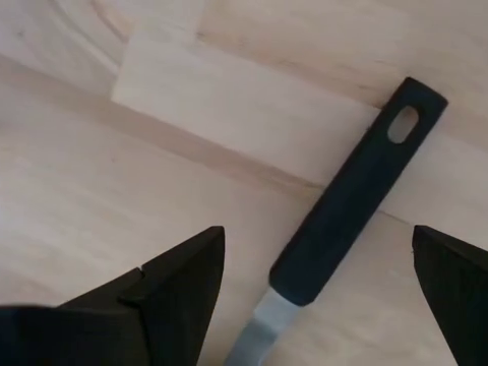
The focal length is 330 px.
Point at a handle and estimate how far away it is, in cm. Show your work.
Pixel: (354, 204)
Opposite edges: (284, 296), (427, 87)
Apparent size = √((427 - 284)² + (296 - 87)²) = 253 px
Real size ≈ 11.7 cm
Depth = focal length · real size / apparent size = 330 · 11.7 / 253 = 15.3 cm
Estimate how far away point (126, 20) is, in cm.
17.0
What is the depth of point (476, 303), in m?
0.07
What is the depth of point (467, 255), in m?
0.08
